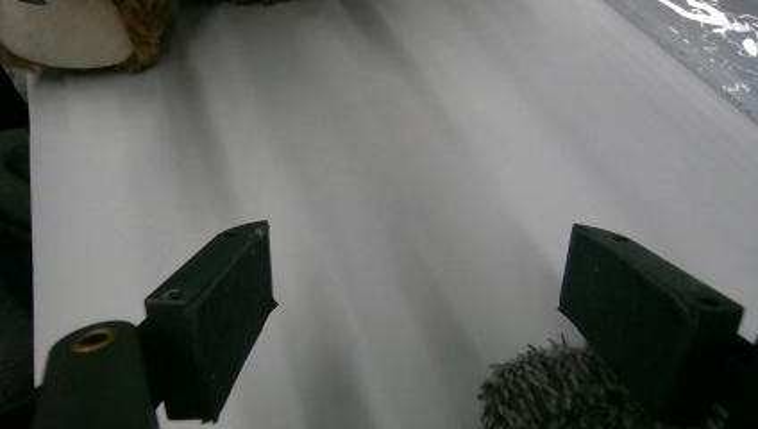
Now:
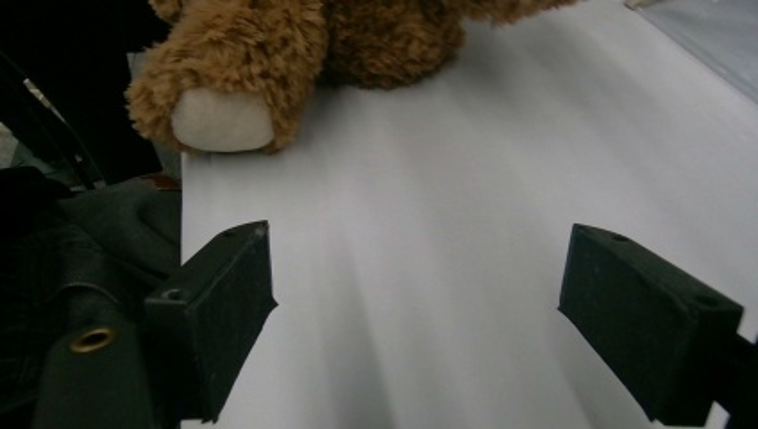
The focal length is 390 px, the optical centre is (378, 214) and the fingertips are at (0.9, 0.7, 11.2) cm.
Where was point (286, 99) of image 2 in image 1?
[138, 0]
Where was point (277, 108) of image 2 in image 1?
[127, 7]
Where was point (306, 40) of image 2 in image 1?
out of view
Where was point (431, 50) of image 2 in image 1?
out of view
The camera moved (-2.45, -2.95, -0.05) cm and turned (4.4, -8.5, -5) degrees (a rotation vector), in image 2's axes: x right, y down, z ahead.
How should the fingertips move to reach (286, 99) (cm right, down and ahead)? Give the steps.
Same point in image 1: (138, 0)
Lens distortion: small
Without the rotation = (138, 0) rotated by (-4.4, 8.5, 5) degrees = (234, 35)
Shift in y = 35 − 99 = -64 px
Pixels from centre = 35 − 214 = -179 px
Depth = (focal length × move down − pixels from centre × move ahead) / shift = (390 × (-2.95) − (-179) × (-0.05)) / (-64) = (-1150.5 − 8.95) / (-64) = -1159.45 / (-64) = 18.1 cm
Right of the camera = (x − centre x) × depth / focal length = (286 − 378) × 18.1 / 390 = -4.3 cm
Down from the camera = (y − centre y) × depth / focal length = (99 − 214) × 18.1 / 390 = -5.3 cm
Offset = (right, down, depth) − fingertips = (-4.3, -5.3, 18.1) − (0.9, 0.7, 11.2) = (-5.2, -6.0, 6.9) cm
Between the fingers? no
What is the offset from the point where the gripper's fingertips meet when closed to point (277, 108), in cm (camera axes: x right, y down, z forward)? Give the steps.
Same point in image 1: (127, 7)
Lens distortion: small
Without the rotation = (127, 7) rotated by (-4.4, 8.5, 5) degrees = (225, 41)
Shift in y = 41 − 108 = -67 px
Pixels from centre = 41 − 214 = -173 px
Depth = (focal length × move down − pixels from centre × move ahead) / shift = (390 × (-2.95) − (-173) × (-0.05)) / (-67) = (-1150.5 − 8.65) / (-67) = -1159.15 / (-67) = 17.3 cm
Right of the camera = (x − centre x) × depth / focal length = (277 − 378) × 17.3 / 390 = -4.5 cm
Down from the camera = (y − centre y) × depth / focal length = (108 − 214) × 17.3 / 390 = -4.7 cm
Offset = (right, down, depth) − fingertips = (-4.5, -4.7, 17.3) − (0.9, 0.7, 11.2) = (-5.4, -5.4, 6.1) cm
Between the fingers? no
